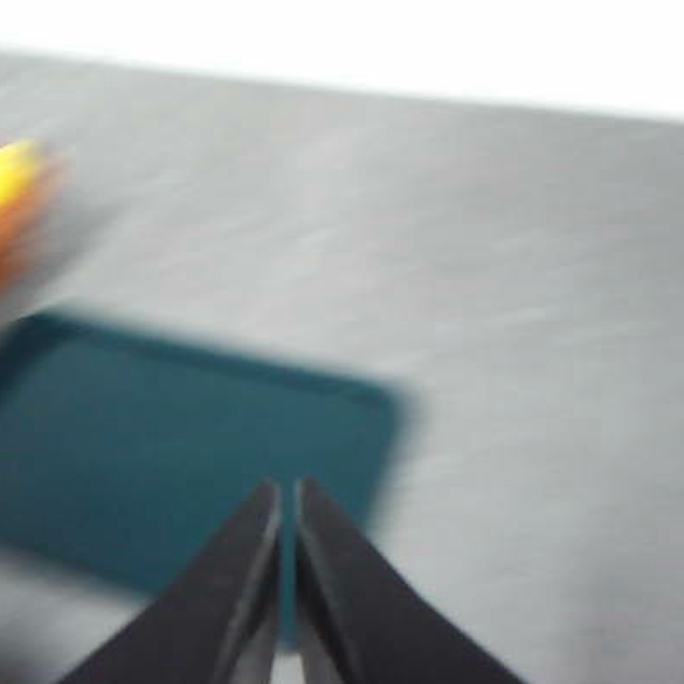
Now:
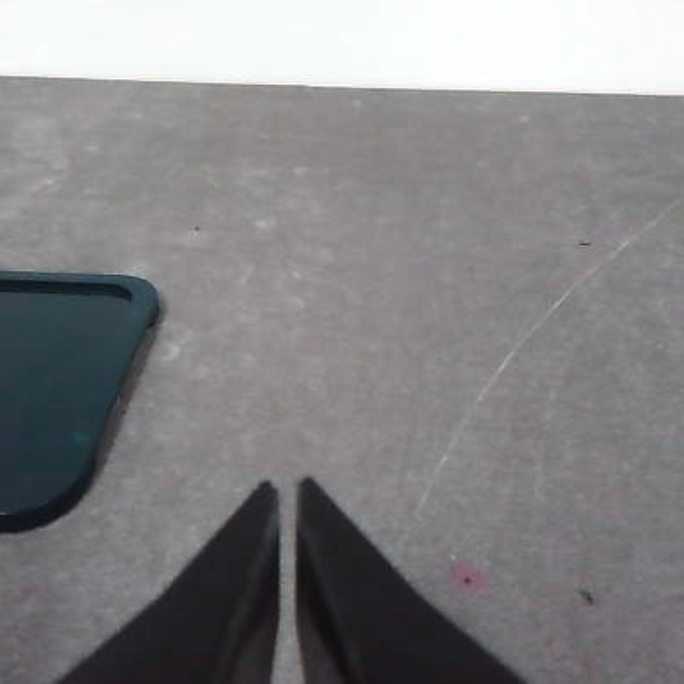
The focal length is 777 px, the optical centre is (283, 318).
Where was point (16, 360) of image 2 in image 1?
[287, 459]
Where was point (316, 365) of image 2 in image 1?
[540, 509]
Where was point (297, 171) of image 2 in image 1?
[543, 244]
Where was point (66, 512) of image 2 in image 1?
hidden
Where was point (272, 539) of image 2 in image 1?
on the gripper
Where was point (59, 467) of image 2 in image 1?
hidden
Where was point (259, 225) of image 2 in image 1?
[500, 317]
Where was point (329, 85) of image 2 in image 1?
[588, 113]
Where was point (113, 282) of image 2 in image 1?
[366, 381]
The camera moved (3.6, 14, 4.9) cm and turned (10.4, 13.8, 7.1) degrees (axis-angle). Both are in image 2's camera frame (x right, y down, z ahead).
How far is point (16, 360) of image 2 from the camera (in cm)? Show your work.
In image 1: (287, 459)
Lens distortion: small
With the camera's turn undone = (287, 459) rotated by (-10.4, -13.8, -7.1) degrees = (120, 628)
Disparity in y = 628 - 360 = 268 px
Pixels from centre = 628 - 318 = 310 px
Depth = (focal length * move down - pixels from centre * move ahead) / disparity = (777 * 14 - 310 * 4.9) / 268 = (10878 - 1519) / 268 = 9359 / 268 = 34.9 cm
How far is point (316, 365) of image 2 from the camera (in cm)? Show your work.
In image 1: (540, 509)
Lens distortion: small
With the camera's turn undone = (540, 509) rotated by (-10.4, -13.8, -7.1) degrees = (383, 630)
Disparity in y = 630 - 365 = 265 px
Pixels from centre = 630 - 318 = 312 px
Depth = (focal length * move down - pixels from centre * move ahead) / disparity = (777 * 14 - 312 * 4.9) / 265 = (10878 - 1528.8) / 265 = 9349.2 / 265 = 35.3 cm
